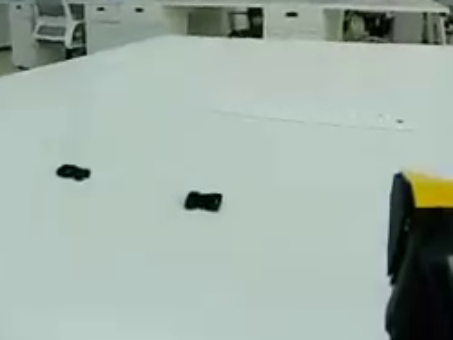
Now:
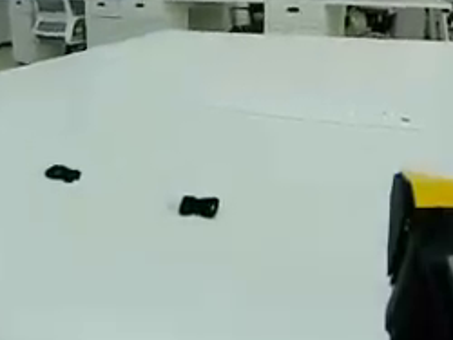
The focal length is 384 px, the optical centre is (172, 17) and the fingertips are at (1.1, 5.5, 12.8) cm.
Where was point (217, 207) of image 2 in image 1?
[220, 202]
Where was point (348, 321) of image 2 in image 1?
[348, 320]
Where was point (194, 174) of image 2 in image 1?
[197, 172]
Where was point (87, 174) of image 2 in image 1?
[95, 173]
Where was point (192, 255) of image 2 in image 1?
[195, 253]
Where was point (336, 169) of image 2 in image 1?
[334, 169]
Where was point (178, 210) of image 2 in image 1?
[183, 205]
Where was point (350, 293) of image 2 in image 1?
[350, 292]
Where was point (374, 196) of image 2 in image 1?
[373, 196]
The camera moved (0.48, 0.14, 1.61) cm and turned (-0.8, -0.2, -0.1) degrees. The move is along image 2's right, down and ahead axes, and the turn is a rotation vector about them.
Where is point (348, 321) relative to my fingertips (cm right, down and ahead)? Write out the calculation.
In image 1: (348, 320)
Lens distortion: too large to triangulate
Depth by eye ≈ 13.9 cm
Right of the camera ≈ 9.3 cm
Down from the camera ≈ 16.2 cm
Offset = (right, down, depth) − fingertips = (9.3, 16.2, 13.9) − (1.1, 5.5, 12.8) = (8.2, 10.7, 1.1) cm
Between the fingers? no
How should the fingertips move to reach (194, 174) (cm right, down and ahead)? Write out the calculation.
In image 1: (197, 172)
Lens distortion: too large to triangulate
Depth by eye ≈ 32.6 cm
Right of the camera ≈ 2.0 cm
Down from the camera ≈ 14.2 cm
Offset = (right, down, depth) − fingertips = (2.0, 14.2, 32.6) − (1.1, 5.5, 12.8) = (0.9, 8.7, 19.8) cm
Between the fingers? no
